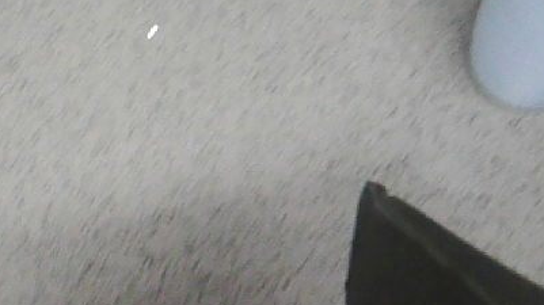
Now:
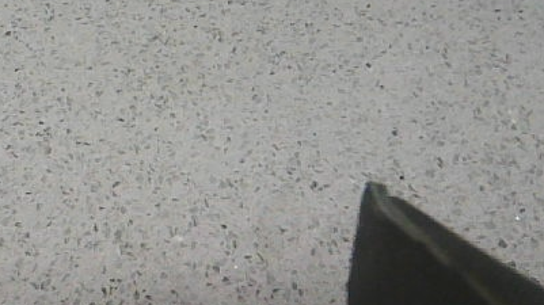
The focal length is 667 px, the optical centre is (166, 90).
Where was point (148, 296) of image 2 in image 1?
out of view
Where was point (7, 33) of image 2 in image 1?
out of view
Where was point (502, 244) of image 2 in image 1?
out of view
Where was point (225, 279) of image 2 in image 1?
out of view
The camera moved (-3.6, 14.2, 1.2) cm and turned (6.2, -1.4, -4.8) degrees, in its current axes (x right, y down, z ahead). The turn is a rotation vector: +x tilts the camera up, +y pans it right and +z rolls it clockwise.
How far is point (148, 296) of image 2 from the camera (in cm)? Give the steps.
Same point in image 1: out of view, so can't triangulate
Depth ≈ 24.2 cm
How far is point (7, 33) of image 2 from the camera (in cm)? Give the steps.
Same point in image 1: out of view, so can't triangulate
Depth ≈ 30.7 cm
